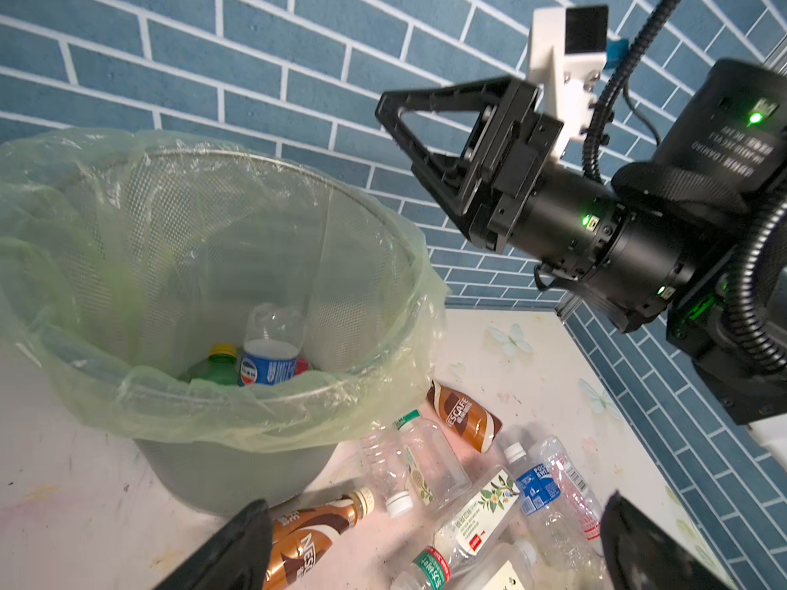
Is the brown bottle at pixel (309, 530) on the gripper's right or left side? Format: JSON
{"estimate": "left"}
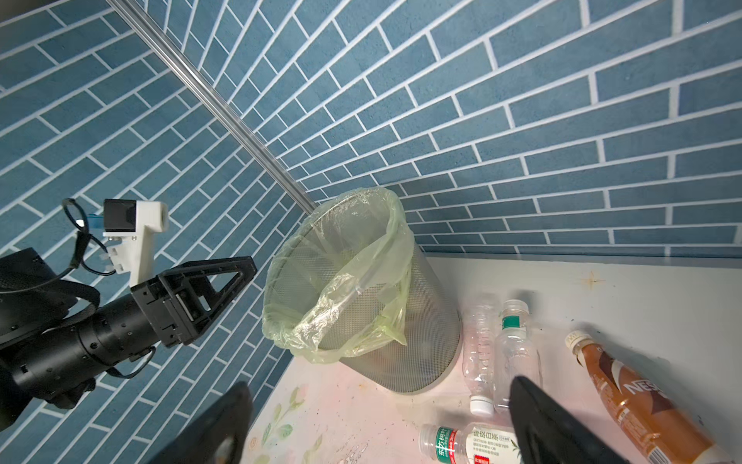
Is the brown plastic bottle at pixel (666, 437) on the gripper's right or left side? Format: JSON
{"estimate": "right"}
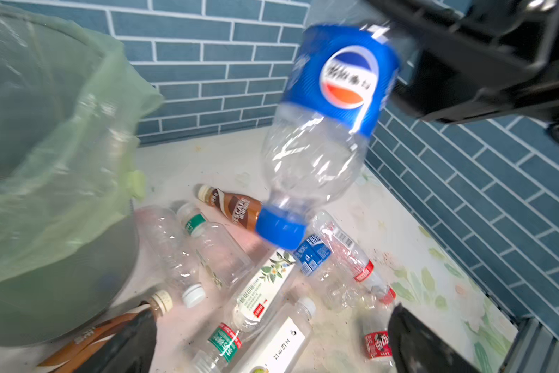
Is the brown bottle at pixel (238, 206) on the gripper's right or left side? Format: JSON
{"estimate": "left"}
